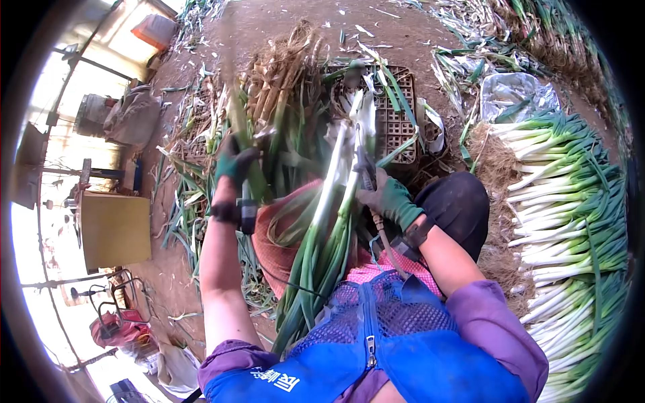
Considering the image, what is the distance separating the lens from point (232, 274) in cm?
33.6

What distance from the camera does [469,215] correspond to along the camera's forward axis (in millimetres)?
342

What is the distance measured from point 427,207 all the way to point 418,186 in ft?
1.205

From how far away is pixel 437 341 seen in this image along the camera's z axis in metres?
0.190

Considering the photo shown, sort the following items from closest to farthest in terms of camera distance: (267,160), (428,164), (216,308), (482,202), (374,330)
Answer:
(374,330) < (216,308) < (482,202) < (267,160) < (428,164)

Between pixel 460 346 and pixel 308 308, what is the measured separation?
272 millimetres

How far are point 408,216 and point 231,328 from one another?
1.185ft

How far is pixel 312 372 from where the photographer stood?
171 millimetres

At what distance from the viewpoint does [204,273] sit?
305mm

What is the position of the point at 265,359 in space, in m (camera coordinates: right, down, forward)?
(-0.079, 0.197, 0.204)

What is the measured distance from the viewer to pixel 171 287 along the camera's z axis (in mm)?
1221

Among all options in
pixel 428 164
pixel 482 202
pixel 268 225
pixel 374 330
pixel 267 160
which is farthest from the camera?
pixel 428 164

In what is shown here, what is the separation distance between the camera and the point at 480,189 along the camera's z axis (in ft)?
1.108

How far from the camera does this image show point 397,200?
1.319 feet

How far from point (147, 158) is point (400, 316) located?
6.863 ft

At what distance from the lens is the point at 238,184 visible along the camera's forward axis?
392 mm

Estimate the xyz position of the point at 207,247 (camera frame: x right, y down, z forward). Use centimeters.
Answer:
(-21.4, 7.3, 32.2)

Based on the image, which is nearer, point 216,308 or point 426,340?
point 426,340

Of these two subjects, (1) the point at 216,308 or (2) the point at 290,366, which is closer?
(2) the point at 290,366

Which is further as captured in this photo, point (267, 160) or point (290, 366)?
point (267, 160)

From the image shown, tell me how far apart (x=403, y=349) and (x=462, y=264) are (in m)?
0.207

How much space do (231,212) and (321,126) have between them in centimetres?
39.9

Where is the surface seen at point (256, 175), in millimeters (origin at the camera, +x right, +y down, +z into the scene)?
(-162, -72, 456)
